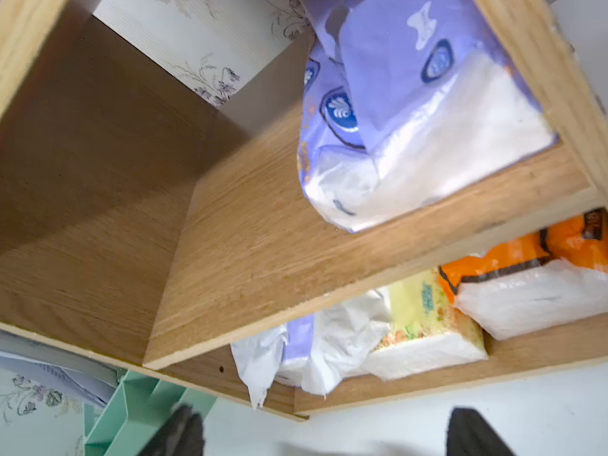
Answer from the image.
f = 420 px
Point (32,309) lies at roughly 28 cm from the camera.
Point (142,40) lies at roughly 58 cm from the camera.
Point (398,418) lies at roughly 33 cm from the camera.
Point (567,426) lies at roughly 26 cm from the camera.
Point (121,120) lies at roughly 36 cm from the camera.
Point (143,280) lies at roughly 34 cm from the camera.
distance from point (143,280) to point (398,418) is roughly 22 cm
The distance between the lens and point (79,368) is 52 cm.
